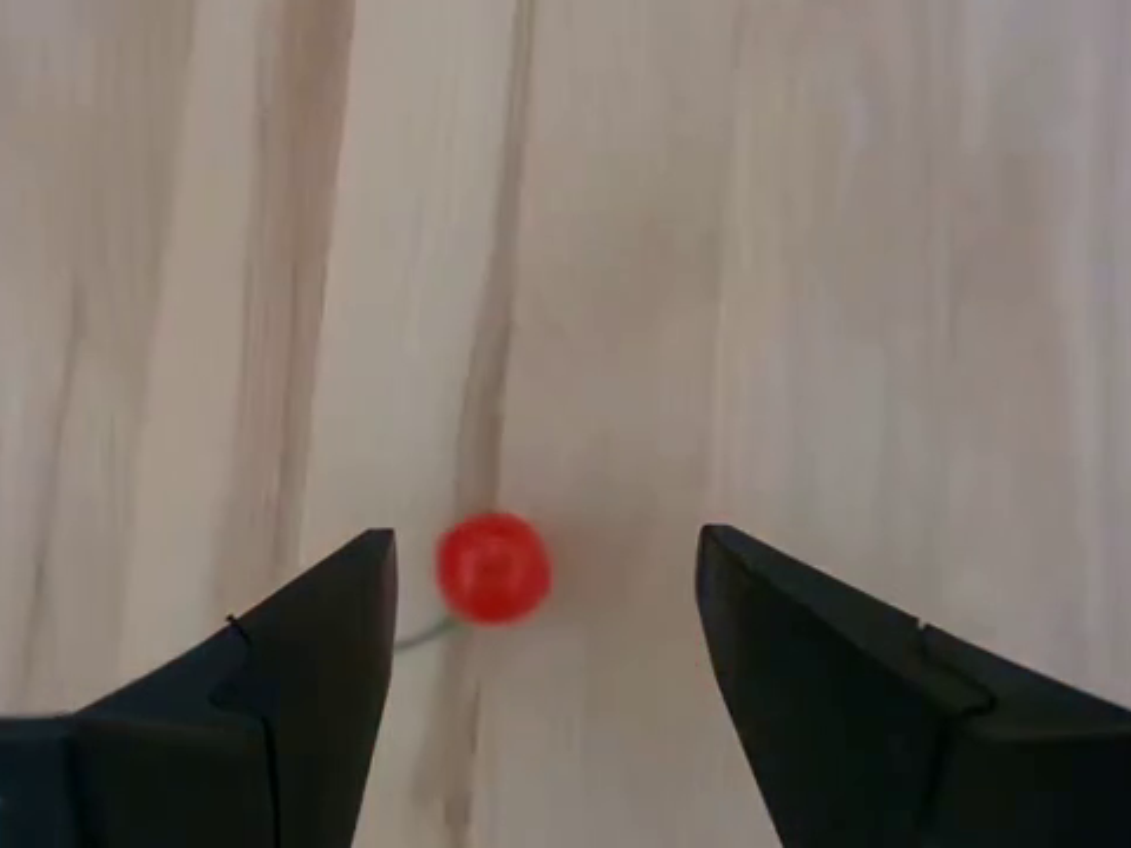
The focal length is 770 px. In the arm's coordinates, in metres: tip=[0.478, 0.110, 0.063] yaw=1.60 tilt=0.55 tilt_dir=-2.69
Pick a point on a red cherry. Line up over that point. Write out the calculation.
Red cherry: pixel (493, 554)
Going straight down, the gripper lands at: (589, 551)
Offset right in the image ≈ -0.018 m
Offset up in the image ≈ 0.000 m
Image right, in the arm's axes = (cos(yaw), sin(yaw)) = (cos(1.60), sin(1.60)) = (-0.029, 1.000)
Image up, in the arm's axes = (-sin(yaw), cos(yaw)) = (-1.000, -0.029)
Move = offset right × image right + offset up × image up = -0.018 × (-0.029, 1.000) + 0.000 × (-1.000, -0.029) = (0.001, -0.018) m
Goal = tip + move = (0.478, 0.110) + (0.001, -0.018) = (0.479, 0.092) m
Length of the move = √(0.001² + (-0.018)²) = 0.018 m
Lined up before the move (within 0.02 m)? 0.018 < 0.02, so yes
